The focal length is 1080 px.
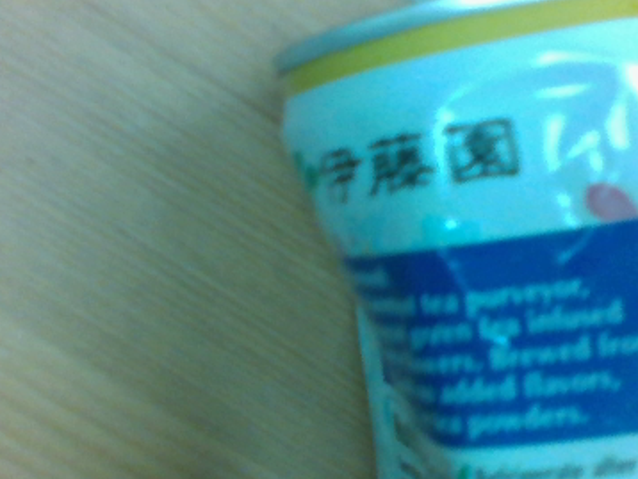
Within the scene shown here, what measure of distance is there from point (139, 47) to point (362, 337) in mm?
50

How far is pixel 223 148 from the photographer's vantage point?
148 mm

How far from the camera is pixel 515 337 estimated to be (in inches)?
4.37

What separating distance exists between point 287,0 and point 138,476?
6.8 centimetres

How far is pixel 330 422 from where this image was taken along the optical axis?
15.1 centimetres

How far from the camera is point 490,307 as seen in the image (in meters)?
0.111

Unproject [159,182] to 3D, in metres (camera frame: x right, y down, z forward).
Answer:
(-0.022, -0.008, 0.146)

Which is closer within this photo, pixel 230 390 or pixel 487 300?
pixel 487 300

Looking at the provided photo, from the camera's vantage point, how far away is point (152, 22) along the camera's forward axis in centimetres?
14.7

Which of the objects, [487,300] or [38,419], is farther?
[38,419]

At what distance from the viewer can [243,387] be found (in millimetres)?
149

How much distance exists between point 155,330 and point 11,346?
0.019m

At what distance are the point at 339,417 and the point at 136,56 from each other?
57 millimetres

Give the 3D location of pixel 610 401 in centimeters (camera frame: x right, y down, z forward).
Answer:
(3.0, 1.7, 11.0)

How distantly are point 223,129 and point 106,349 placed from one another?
3.4cm

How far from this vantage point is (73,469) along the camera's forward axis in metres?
0.144

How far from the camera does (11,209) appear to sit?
0.143 m

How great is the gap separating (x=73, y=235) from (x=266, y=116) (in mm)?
31

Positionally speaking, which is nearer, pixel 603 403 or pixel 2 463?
pixel 603 403

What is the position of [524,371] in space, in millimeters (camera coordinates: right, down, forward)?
(21, 14, 111)

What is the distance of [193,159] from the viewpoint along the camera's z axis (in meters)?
0.147
